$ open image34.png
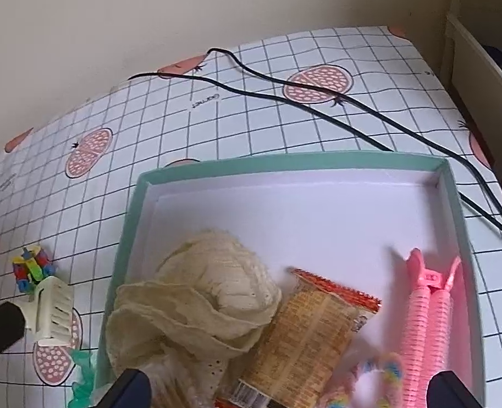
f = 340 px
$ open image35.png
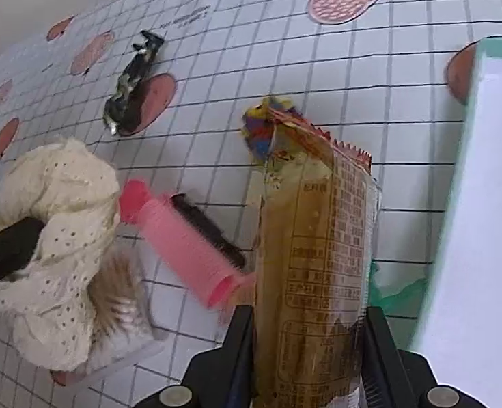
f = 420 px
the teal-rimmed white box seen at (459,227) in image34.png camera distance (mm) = 183
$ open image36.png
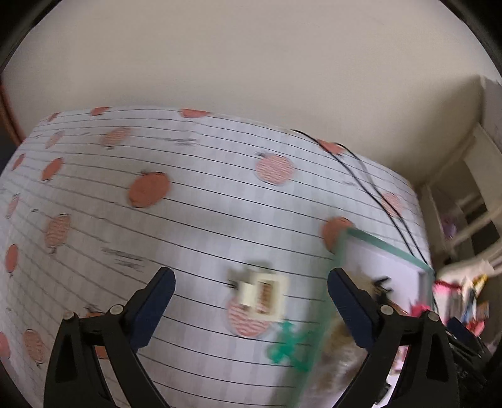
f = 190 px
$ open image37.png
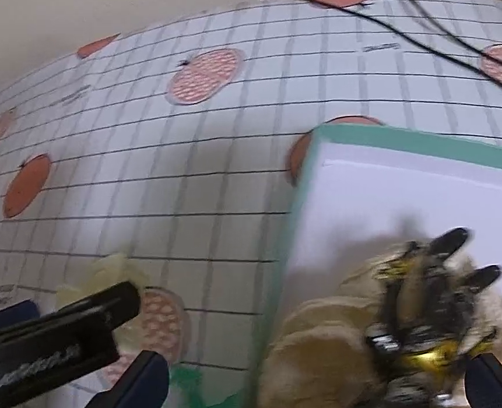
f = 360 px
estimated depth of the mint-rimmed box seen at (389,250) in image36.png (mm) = 242
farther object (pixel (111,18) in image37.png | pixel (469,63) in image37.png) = pixel (111,18) in image37.png
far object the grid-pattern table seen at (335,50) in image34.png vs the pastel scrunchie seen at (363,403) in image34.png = grid-pattern table
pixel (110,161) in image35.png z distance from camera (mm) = 362
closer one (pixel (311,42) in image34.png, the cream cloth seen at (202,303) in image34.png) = cream cloth seen at (202,303) in image34.png
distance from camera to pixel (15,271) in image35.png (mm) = 164
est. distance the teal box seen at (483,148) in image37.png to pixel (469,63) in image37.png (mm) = 116
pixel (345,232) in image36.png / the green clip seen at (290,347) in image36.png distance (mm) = 160
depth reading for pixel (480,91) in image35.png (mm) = 221
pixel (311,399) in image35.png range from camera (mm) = 93
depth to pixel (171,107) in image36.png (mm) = 350
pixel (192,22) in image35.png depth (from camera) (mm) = 399
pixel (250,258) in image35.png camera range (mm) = 255
